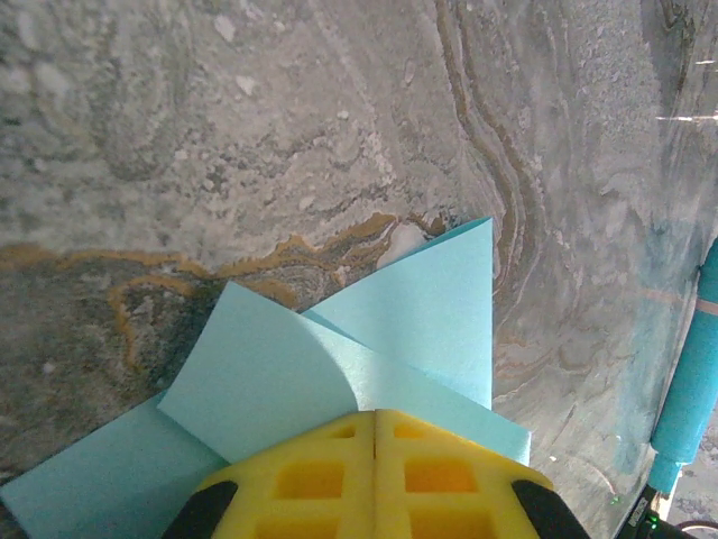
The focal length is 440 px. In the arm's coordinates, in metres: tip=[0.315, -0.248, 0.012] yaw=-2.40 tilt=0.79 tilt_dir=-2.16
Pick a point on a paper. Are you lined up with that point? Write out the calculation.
Paper: pixel (438, 303)
Where the gripper would land if lowered straight down: (365, 432)
Error right in the image ≈ 0.020 m
Error up in the image ≈ 0.025 m
Image right, in the arm's axes = (cos(yaw), sin(yaw)) = (cos(-2.40), sin(-2.40)) = (-0.737, -0.675)
Image up, in the arm's axes = (-sin(yaw), cos(yaw)) = (0.675, -0.737)
Move = error right × image right + error up × image up = 0.020 × (-0.737, -0.675) + 0.025 × (0.675, -0.737) = (0.002, -0.032) m
Goal = tip + move = (0.315, -0.248) + (0.002, -0.032) = (0.317, -0.280) m
Length of the move = √(0.002² + (-0.032)²) = 0.032 m
Lined up (within 0.02 m)? 0.032 ≥ 0.02, so no
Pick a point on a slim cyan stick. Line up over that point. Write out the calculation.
Slim cyan stick: pixel (690, 382)
Where the gripper would land if lowered straight down: (365, 432)
Error right in the image ≈ 0.366 m
Error up in the image ≈ -0.132 m (measured in the arm's xy plane; from this camera angle, the point appears above the landing spot)
Image right, in the arm's axes = (cos(yaw), sin(yaw)) = (cos(-2.40), sin(-2.40)) = (-0.737, -0.675)
Image up, in the arm's axes = (-sin(yaw), cos(yaw)) = (0.675, -0.737)
Move = error right × image right + error up × image up = 0.366 × (-0.737, -0.675) + (-0.132) × (0.675, -0.737) = (-0.359, -0.150) m
Goal = tip + move = (0.315, -0.248) + (-0.359, -0.150) = (-0.044, -0.398) m
Length of the move = √((-0.359)² + (-0.150)²) = 0.389 m
Already lined up (within 0.02 m)? 0.389 ≥ 0.02, so no
